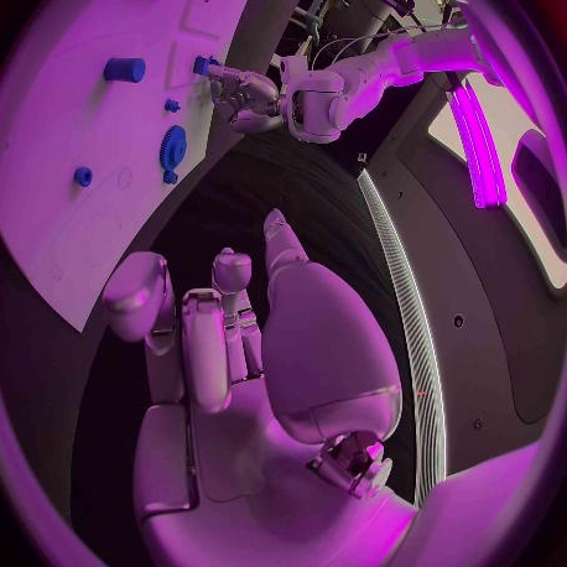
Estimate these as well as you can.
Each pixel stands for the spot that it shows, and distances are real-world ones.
### Judging from the image, how far is the spot at pixel x=336, y=146 from the spot at pixel x=414, y=380? Round it. Spell it out.
Two hundred seventy-nine centimetres.

### Where along the depth axis is the spot at pixel x=414, y=380, counting from the camera? Round it. Spell it out.
One hundred fourteen centimetres.

### How far back from the lens is the spot at pixel x=348, y=248? Round it. Spell it out.
One hundred thirty-seven centimetres.

### How far is the spot at pixel x=344, y=220 located from the spot at pixel x=369, y=172? Round it. Spell it out.
One hundred fifty-five centimetres.

### I want to know how far the spot at pixel x=348, y=248 is from the spot at pixel x=407, y=161. Round it. Spell it out.
One hundred sixty-six centimetres.

